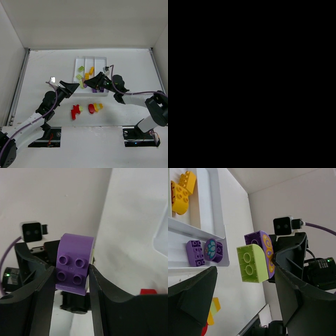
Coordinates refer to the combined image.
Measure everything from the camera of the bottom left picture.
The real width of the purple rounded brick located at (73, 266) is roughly 3 cm.
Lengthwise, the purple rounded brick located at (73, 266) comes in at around 6 cm.
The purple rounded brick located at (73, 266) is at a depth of 14 cm.
